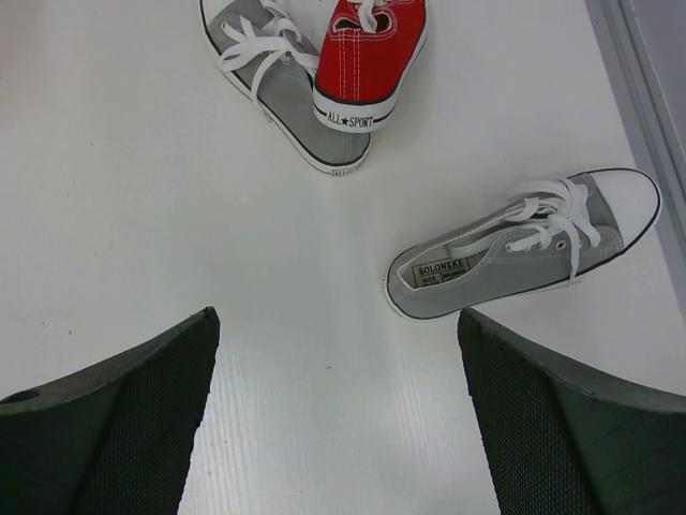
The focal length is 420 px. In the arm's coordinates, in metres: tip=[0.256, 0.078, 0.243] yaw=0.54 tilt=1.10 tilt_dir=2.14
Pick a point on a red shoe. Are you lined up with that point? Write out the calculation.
Red shoe: at (375, 38)
Spot straight below the gripper: (352, 342)
Gap right in the image ≈ 0.022 m
Gap up in the image ≈ 0.199 m
Image right, in the arm's axes = (cos(yaw), sin(yaw)) = (cos(0.54), sin(0.54)) = (0.858, 0.514)
Image up, in the arm's axes = (-sin(yaw), cos(yaw)) = (-0.514, 0.858)
Move = gap right × image right + gap up × image up = 0.022 × (0.858, 0.514) + 0.199 × (-0.514, 0.858) = (-0.083, 0.182) m
New position = tip + move = (0.256, 0.078) + (-0.083, 0.182) = (0.173, 0.260) m
Length of the move = √((-0.083)² + 0.182²) = 0.200 m
Lined up (within 0.02 m)? 0.200 ≥ 0.02, so no
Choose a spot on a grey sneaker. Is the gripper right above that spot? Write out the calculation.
Grey sneaker: at (565, 227)
Spot straight below the gripper: (352, 342)
Gap right in the image ≈ 0.162 m
Gap up in the image ≈ 0.079 m
Image right, in the arm's axes = (cos(yaw), sin(yaw)) = (cos(0.54), sin(0.54)) = (0.858, 0.514)
Image up, in the arm's axes = (-sin(yaw), cos(yaw)) = (-0.514, 0.858)
Move = gap right × image right + gap up × image up = 0.162 × (0.858, 0.514) + 0.079 × (-0.514, 0.858) = (0.098, 0.151) m
New position = tip + move = (0.256, 0.078) + (0.098, 0.151) = (0.354, 0.229) m
Length of the move = √(0.098² + 0.151²) = 0.180 m
Lined up (within 0.02 m)? 0.180 ≥ 0.02, so no
